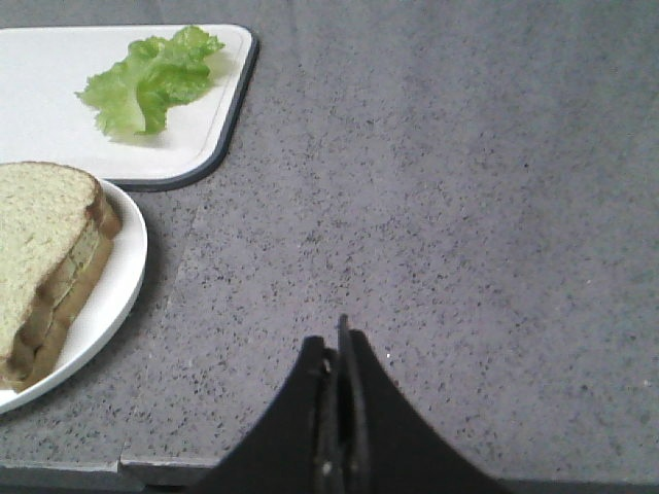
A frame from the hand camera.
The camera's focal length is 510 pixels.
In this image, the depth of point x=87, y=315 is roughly 30.3 cm.
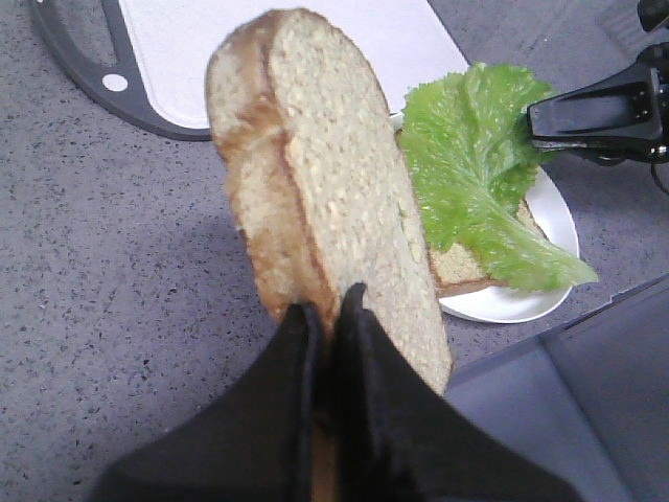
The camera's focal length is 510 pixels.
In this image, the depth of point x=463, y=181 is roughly 36.0 cm.
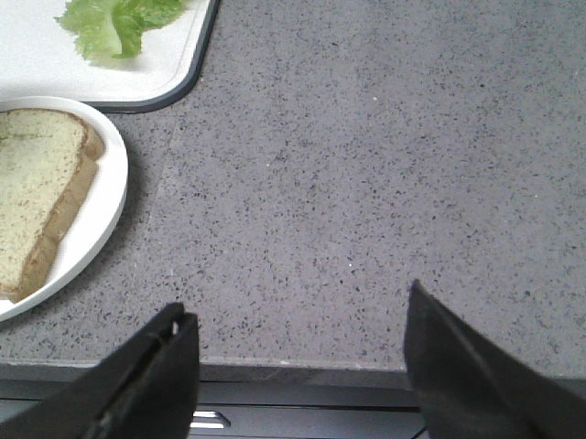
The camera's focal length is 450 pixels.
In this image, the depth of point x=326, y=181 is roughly 31.1 cm.
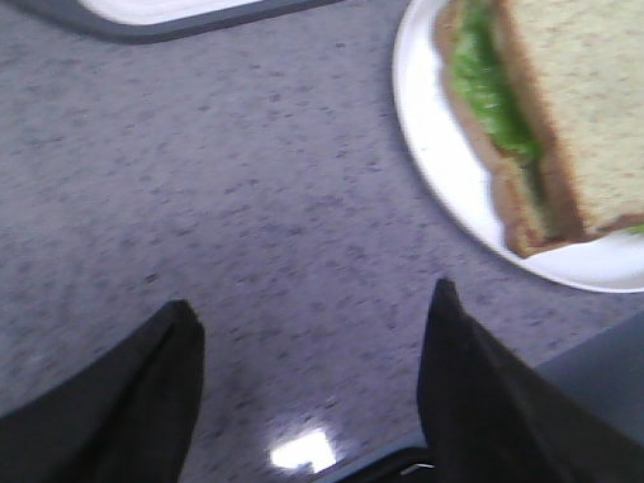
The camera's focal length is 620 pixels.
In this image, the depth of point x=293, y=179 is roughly 27.9 cm.
